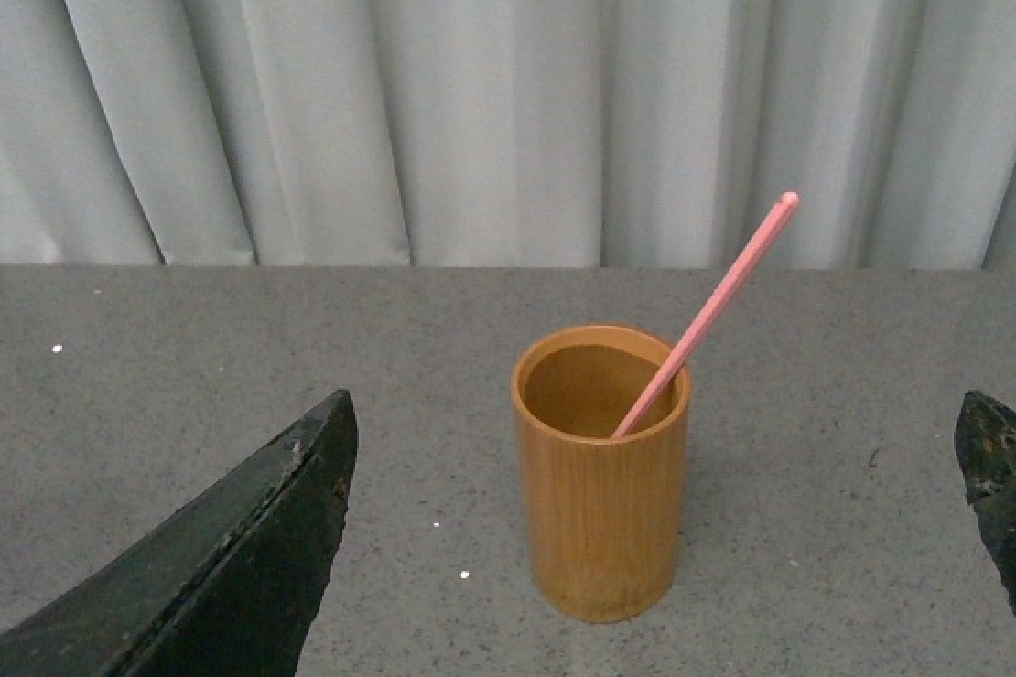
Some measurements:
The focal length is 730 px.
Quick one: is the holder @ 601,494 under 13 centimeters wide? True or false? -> true
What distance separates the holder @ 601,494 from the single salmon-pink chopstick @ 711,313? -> ~9.2 centimeters
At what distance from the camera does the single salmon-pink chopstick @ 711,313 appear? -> ~31.8 centimeters
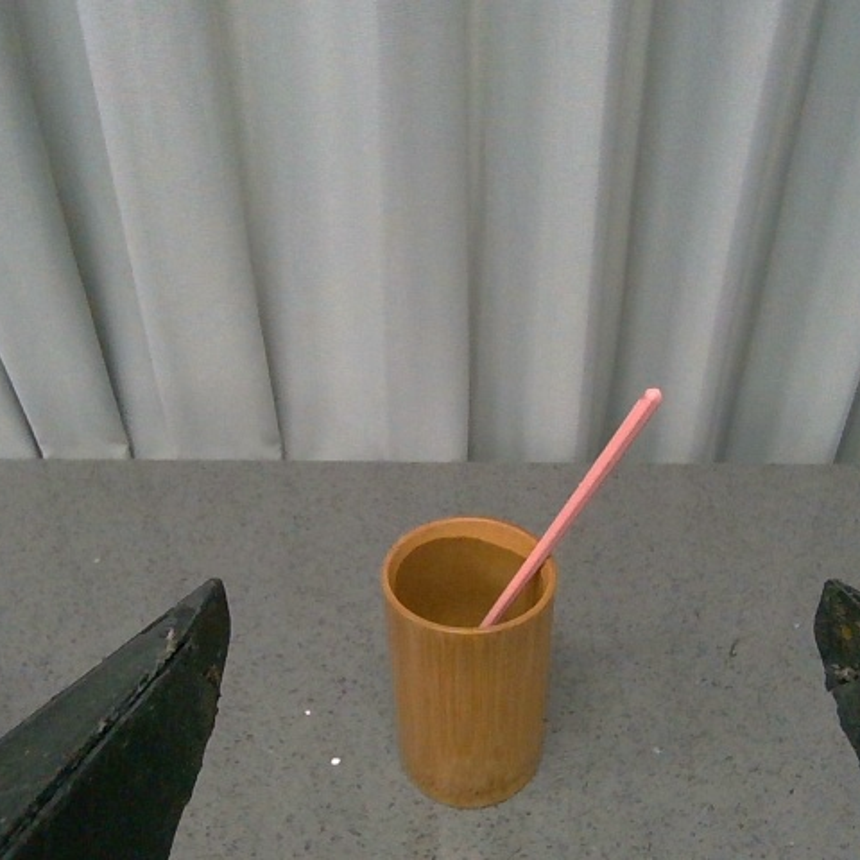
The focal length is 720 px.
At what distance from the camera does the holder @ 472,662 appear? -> ~31.2 centimeters
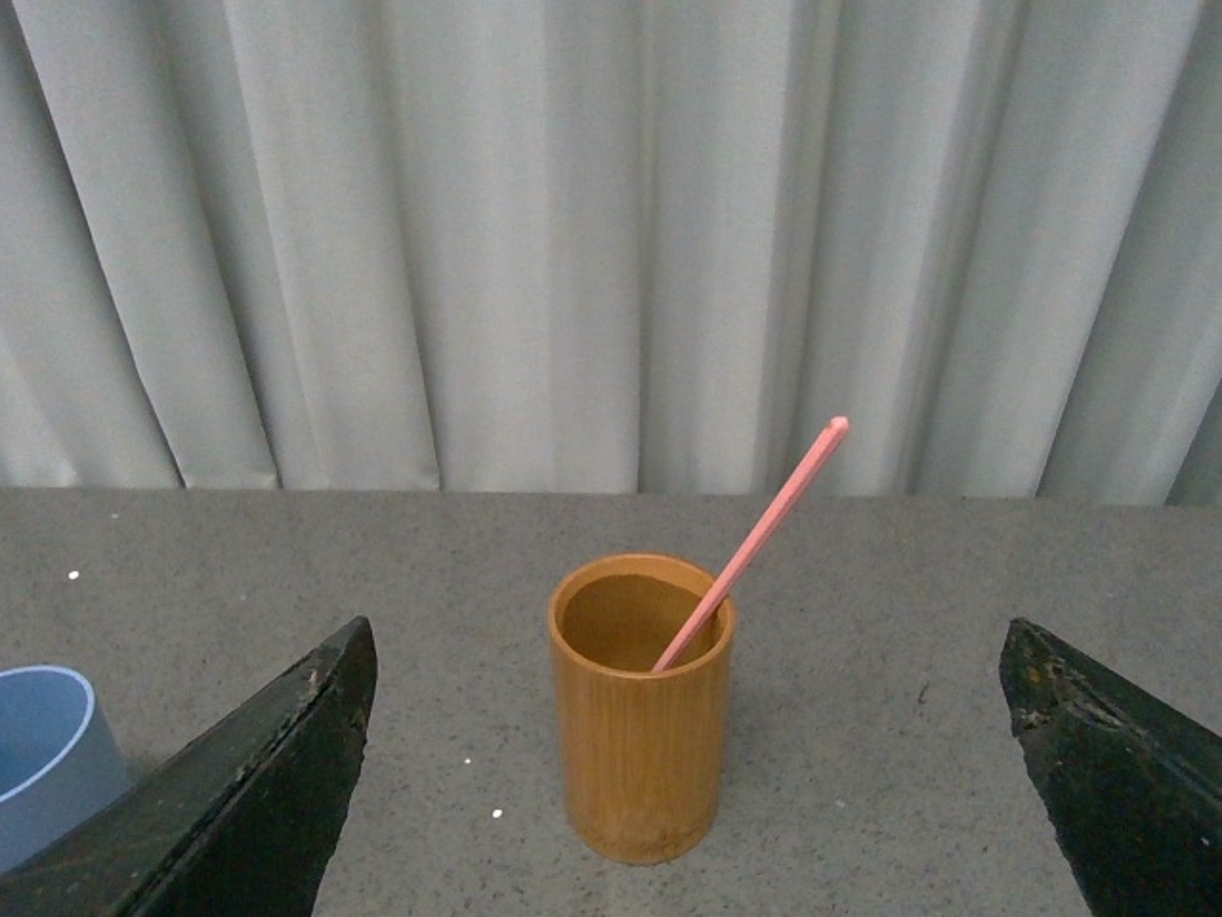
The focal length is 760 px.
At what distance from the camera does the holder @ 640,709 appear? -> ~31.1 centimeters
